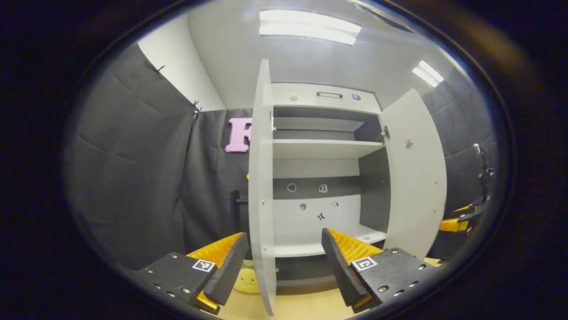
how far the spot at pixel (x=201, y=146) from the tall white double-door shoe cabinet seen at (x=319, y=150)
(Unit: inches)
16.4 inches
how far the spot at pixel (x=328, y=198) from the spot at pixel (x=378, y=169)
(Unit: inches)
6.2 inches
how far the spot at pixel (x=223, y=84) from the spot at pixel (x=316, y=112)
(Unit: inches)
44.0 inches
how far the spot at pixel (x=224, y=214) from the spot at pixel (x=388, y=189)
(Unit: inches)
18.7 inches
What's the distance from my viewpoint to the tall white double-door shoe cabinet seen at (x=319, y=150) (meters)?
0.301 meters
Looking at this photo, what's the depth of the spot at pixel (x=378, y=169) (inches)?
11.1 inches
